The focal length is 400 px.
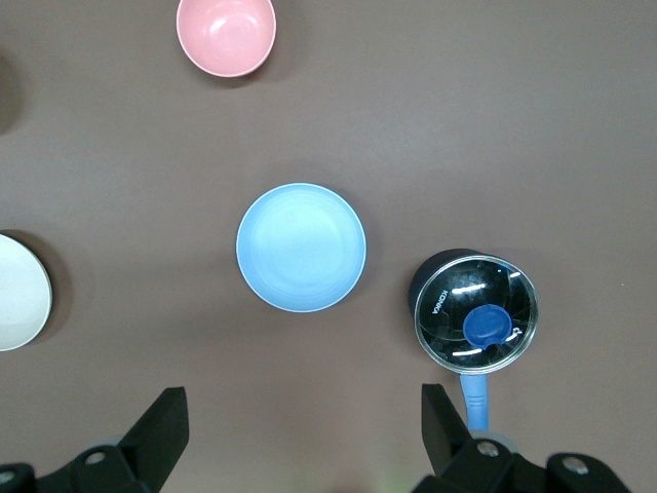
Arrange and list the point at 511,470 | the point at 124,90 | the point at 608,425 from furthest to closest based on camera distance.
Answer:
the point at 608,425
the point at 124,90
the point at 511,470

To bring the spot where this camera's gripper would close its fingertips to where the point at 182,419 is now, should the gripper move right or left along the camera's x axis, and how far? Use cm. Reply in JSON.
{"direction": "left", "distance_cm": 4.4}

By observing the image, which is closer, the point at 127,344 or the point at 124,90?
the point at 124,90

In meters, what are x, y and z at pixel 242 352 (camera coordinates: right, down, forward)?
(-0.147, 0.174, 0.660)

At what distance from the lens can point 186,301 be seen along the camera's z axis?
0.651 m

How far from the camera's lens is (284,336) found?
65.4cm

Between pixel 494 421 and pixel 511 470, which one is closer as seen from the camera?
pixel 511 470

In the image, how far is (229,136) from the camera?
0.609 metres

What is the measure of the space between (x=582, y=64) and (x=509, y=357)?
438mm

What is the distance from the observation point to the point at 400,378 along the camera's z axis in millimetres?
657

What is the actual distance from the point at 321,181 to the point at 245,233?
143mm

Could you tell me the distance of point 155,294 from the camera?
25.62 inches

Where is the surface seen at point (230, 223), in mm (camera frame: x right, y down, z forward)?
(-159, -39, 630)

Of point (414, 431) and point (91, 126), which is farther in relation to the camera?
point (414, 431)

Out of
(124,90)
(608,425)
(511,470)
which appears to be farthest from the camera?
(608,425)

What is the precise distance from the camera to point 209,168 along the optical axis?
618mm

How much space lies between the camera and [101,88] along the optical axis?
60.5 cm

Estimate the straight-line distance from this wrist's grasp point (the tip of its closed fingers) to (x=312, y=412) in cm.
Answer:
55.3

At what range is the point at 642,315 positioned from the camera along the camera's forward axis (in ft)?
2.048

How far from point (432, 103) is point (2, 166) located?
0.681 m

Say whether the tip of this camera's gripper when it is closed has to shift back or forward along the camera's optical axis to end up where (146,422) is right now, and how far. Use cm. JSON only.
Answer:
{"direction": "back", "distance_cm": 4.2}

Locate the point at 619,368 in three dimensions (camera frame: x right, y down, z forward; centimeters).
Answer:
(46.8, 19.5, 63.9)

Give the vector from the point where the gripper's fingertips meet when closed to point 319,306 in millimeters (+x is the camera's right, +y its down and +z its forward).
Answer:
(-7, 31, 457)

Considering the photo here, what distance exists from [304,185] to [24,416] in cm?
63.9

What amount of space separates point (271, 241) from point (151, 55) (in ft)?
1.094

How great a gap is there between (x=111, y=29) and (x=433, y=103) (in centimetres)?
49.6

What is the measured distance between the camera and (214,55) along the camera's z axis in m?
0.580
